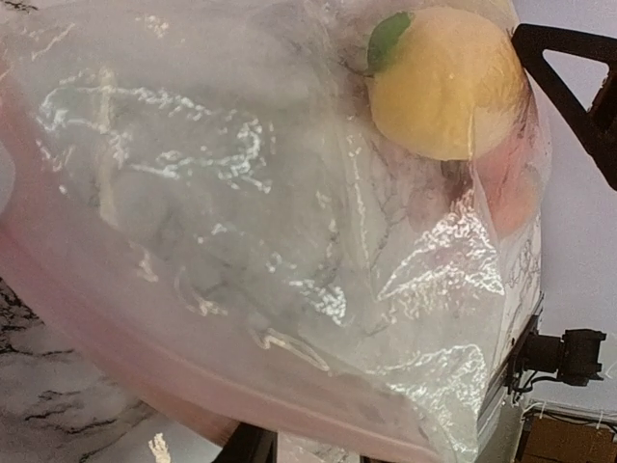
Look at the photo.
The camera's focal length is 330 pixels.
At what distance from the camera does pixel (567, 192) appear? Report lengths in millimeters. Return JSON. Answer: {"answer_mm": 529}
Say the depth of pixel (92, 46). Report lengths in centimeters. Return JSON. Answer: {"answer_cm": 7.2}
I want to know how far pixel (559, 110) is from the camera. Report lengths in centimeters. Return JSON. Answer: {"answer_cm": 10.6}
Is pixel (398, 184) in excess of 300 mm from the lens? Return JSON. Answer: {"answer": false}
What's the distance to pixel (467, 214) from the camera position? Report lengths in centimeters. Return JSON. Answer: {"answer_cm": 22.3}
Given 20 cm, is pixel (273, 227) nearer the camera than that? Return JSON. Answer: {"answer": true}
